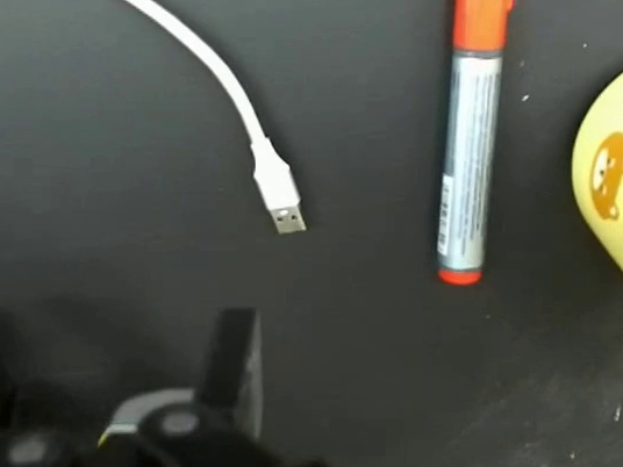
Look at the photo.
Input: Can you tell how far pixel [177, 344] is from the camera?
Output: ~14.3in.
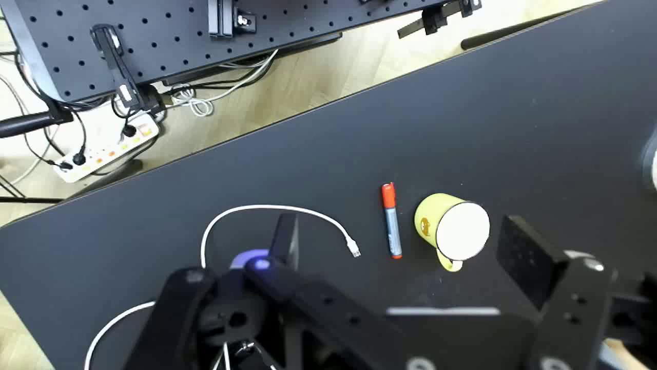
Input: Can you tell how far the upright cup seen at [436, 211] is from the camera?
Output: ~23.2in.
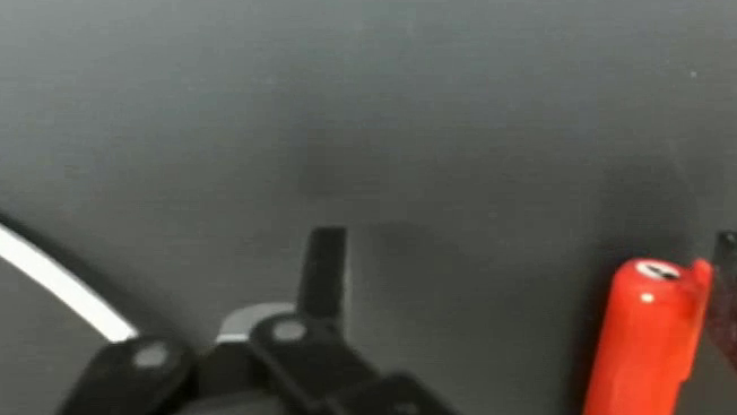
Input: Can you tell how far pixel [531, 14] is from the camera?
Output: ~6.3in.
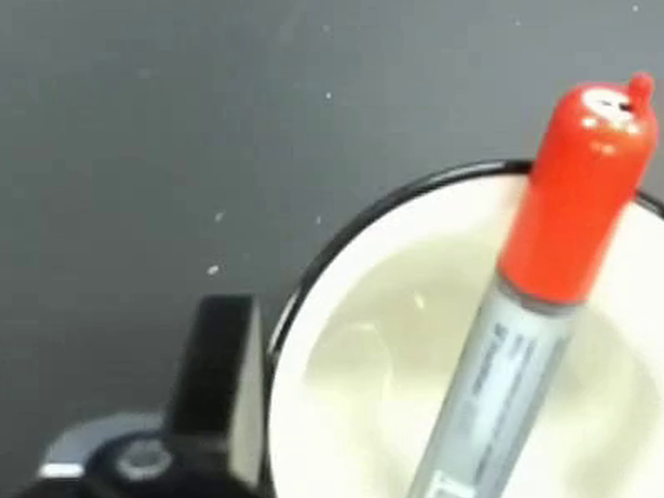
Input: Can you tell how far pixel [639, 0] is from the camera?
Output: ~12.5in.
